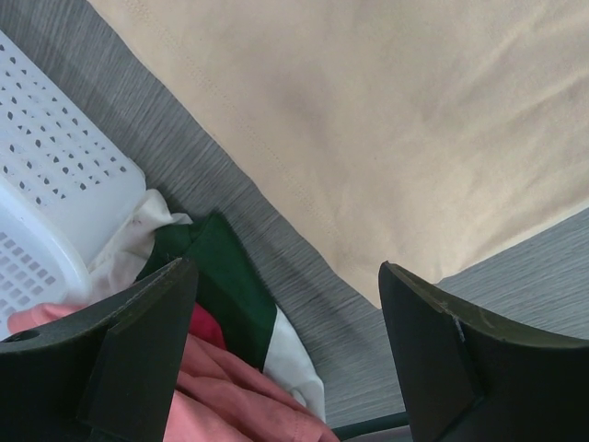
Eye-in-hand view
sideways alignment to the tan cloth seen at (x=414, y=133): 6.7 cm right
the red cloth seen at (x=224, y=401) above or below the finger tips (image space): below
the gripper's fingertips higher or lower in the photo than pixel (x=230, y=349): higher
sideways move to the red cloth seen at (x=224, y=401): 4.0 cm left
